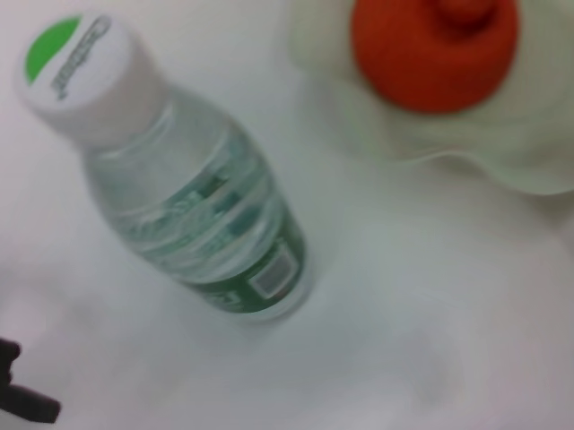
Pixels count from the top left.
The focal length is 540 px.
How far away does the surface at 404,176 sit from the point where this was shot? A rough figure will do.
12in
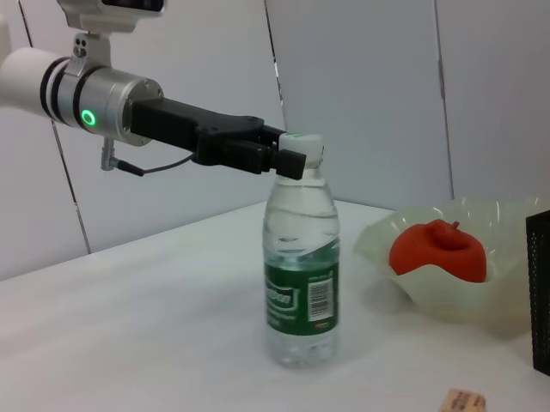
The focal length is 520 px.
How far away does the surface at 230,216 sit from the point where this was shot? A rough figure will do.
37in
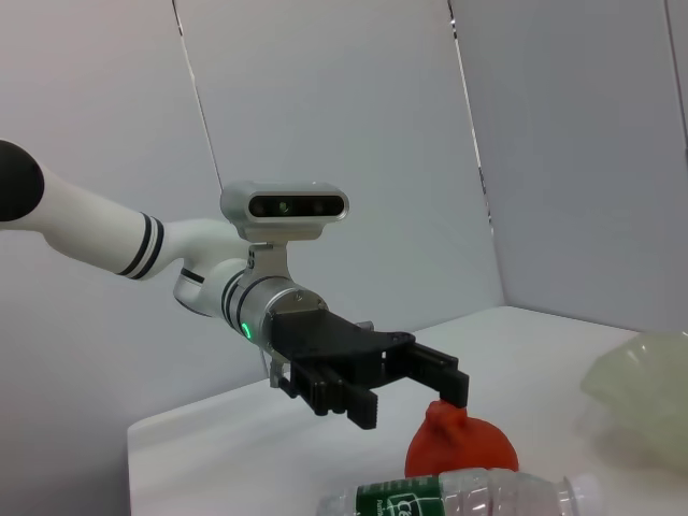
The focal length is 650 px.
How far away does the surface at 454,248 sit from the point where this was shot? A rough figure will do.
41in
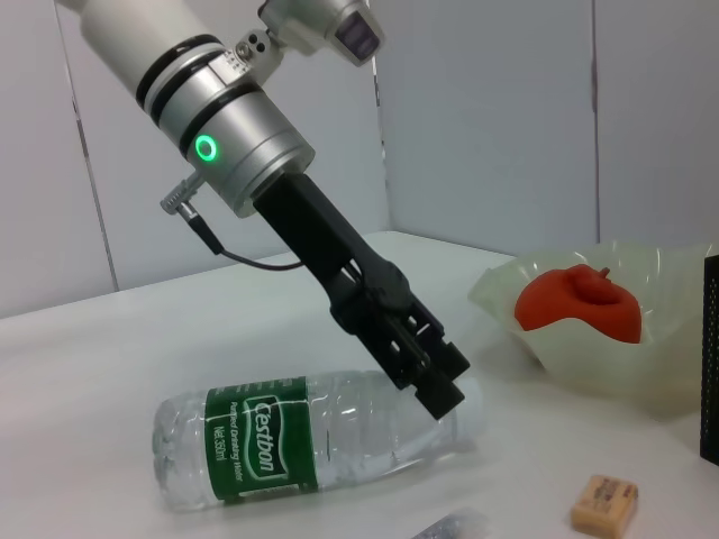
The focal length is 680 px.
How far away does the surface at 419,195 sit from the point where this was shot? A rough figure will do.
38in
